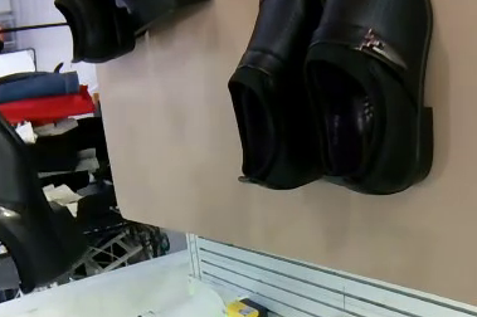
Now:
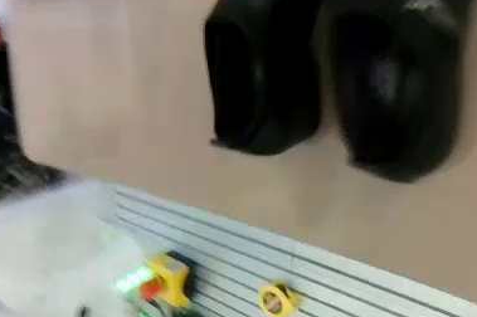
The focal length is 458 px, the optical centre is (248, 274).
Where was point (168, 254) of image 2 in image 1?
[242, 301]
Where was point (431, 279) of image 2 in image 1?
[431, 287]
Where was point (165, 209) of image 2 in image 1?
[240, 261]
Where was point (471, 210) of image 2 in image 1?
[453, 218]
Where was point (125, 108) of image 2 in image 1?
[195, 167]
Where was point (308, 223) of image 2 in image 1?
[334, 249]
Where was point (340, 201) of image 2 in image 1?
[355, 227]
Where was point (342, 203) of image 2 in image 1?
[357, 228]
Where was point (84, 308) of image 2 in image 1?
out of view
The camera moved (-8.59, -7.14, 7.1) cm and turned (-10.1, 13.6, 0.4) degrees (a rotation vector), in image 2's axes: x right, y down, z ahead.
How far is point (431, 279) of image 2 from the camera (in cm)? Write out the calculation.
Same point in image 1: (431, 287)
Lens distortion: too large to triangulate
Depth by eye ≈ 38.2 cm
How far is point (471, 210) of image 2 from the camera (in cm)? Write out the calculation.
Same point in image 1: (453, 218)
Lens distortion: too large to triangulate
Depth by eye ≈ 33.2 cm
